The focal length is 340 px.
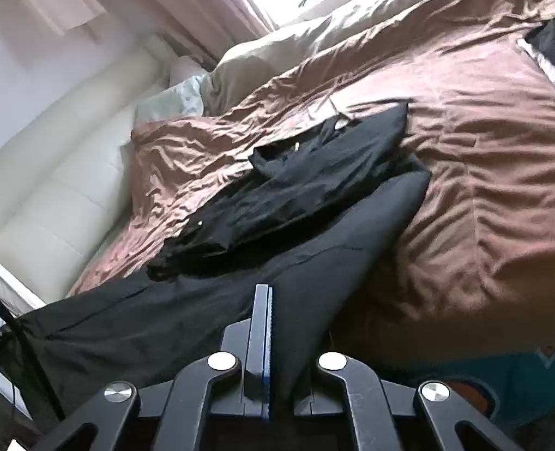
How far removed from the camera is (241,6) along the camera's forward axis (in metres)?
1.682

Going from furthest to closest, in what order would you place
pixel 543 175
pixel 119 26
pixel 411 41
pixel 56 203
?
pixel 119 26 → pixel 56 203 → pixel 411 41 → pixel 543 175

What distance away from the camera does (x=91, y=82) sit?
164.5cm

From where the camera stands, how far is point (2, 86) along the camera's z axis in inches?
47.60

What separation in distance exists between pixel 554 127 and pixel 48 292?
155.3cm

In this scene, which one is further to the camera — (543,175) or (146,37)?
(146,37)

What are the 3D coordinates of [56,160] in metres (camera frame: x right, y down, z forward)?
(-1.059, -0.308, 1.370)

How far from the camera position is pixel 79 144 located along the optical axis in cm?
148.4

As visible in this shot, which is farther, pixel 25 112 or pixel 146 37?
pixel 146 37

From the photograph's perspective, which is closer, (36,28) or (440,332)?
(440,332)

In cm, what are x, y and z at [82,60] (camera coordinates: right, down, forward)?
(-116.7, -97.9, 162.0)

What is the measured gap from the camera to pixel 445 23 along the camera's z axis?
760 mm

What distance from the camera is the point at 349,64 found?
39.30 inches

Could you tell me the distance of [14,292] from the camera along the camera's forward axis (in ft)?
2.429

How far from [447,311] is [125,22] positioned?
8.116 ft

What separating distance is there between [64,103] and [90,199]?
615mm

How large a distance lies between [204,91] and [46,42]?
105.0cm

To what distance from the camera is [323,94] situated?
3.295 feet

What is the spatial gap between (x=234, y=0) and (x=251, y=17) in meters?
0.146

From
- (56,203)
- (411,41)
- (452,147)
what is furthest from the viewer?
(56,203)

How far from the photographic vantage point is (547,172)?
10.90 inches

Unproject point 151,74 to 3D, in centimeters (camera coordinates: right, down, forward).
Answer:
(-80.9, -96.5, 193.3)

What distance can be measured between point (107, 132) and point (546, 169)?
1832mm
